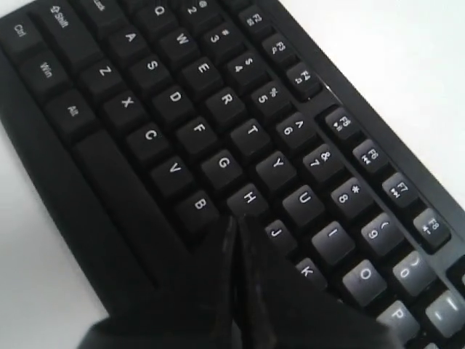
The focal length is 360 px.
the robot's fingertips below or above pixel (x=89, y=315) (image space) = Above.
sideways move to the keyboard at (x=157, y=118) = 3.4 cm to the left.
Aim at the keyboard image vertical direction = Up.
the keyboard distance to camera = 16.1 cm.
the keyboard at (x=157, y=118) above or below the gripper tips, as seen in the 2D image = Above.
